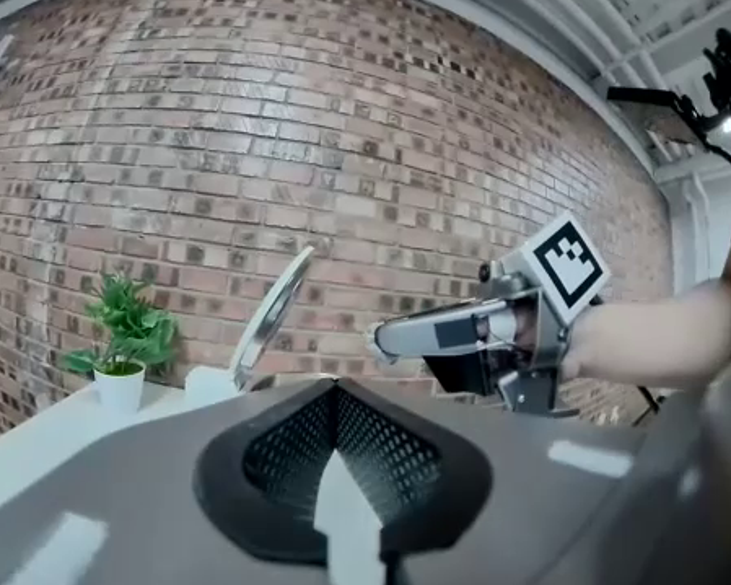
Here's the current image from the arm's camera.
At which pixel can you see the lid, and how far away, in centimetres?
271,312, 17 cm
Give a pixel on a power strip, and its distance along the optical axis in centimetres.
I'd need a view that shows the power strip, and this one doesn't.
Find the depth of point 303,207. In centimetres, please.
58 cm
